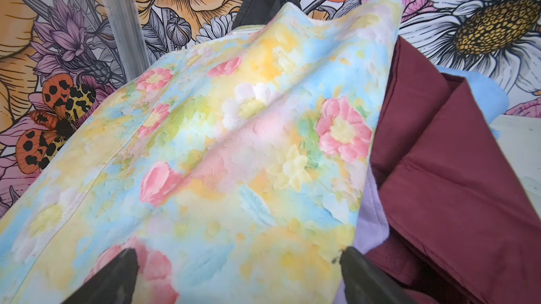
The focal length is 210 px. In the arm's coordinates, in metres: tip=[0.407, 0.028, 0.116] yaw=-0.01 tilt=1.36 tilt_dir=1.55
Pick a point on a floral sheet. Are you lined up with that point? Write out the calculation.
Floral sheet: pixel (223, 156)
Going straight down, the gripper lands at: (237, 280)
Gap right in the image ≈ -0.010 m
Gap up in the image ≈ 0.051 m
Image right, in the arm's axes = (cos(yaw), sin(yaw)) = (cos(-0.01), sin(-0.01)) = (1.000, -0.010)
Image up, in the arm's axes = (-sin(yaw), cos(yaw)) = (0.010, 1.000)
Move = gap right × image right + gap up × image up = -0.010 × (1.000, -0.010) + 0.051 × (0.010, 1.000) = (-0.009, 0.051) m
Goal = tip + move = (0.407, 0.028) + (-0.009, 0.051) = (0.398, 0.079) m
Distance to move = √((-0.009)² + 0.051²) = 0.052 m
Lined up (within 0.02 m)? 0.052 ≥ 0.02, so no
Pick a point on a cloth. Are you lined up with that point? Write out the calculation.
Cloth: pixel (370, 220)
Going straight down, the gripper lands at: (237, 280)
Gap right in the image ≈ 0.096 m
Gap up in the image ≈ 0.041 m
Image right, in the arm's axes = (cos(yaw), sin(yaw)) = (cos(-0.01), sin(-0.01)) = (1.000, -0.010)
Image up, in the arm's axes = (-sin(yaw), cos(yaw)) = (0.010, 1.000)
Move = gap right × image right + gap up × image up = 0.096 × (1.000, -0.010) + 0.041 × (0.010, 1.000) = (0.096, 0.040) m
Goal = tip + move = (0.407, 0.028) + (0.096, 0.040) = (0.503, 0.068) m
Distance to move = √(0.096² + 0.040²) = 0.104 m
Lined up (within 0.02 m)? 0.104 ≥ 0.02, so no
